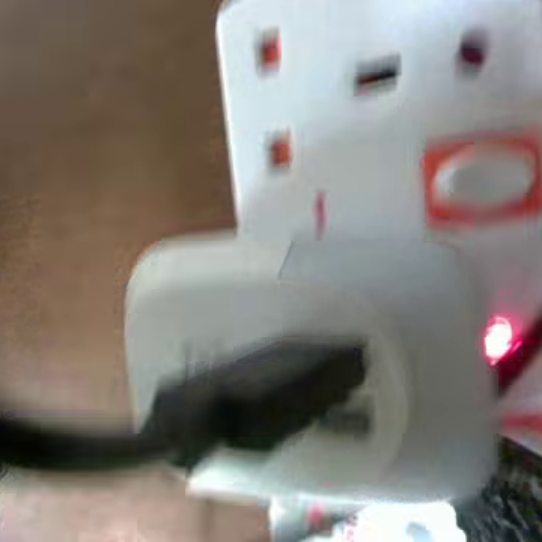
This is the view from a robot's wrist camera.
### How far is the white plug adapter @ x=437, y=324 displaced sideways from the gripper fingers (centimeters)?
3.0 right

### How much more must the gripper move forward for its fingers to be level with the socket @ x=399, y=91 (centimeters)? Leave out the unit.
3.2

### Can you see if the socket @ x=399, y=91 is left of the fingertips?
no

